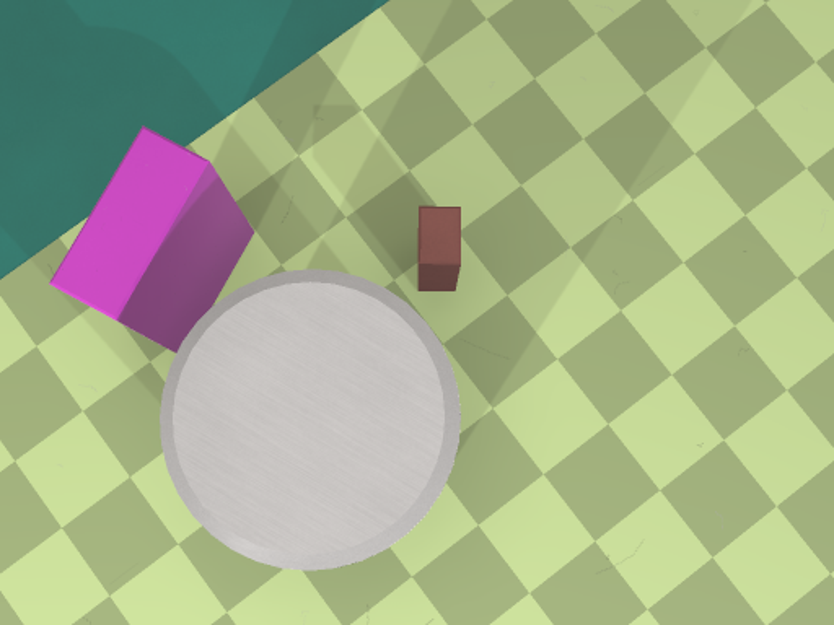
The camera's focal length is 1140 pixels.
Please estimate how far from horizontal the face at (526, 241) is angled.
About 0 deg.

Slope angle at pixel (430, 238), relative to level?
About 0 deg.

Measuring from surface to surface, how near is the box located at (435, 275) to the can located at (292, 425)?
About 2 cm.

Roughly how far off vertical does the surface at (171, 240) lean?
About 1 deg.

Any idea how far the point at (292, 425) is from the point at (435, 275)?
About 10 cm.

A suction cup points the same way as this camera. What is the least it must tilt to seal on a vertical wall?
About 81 deg.

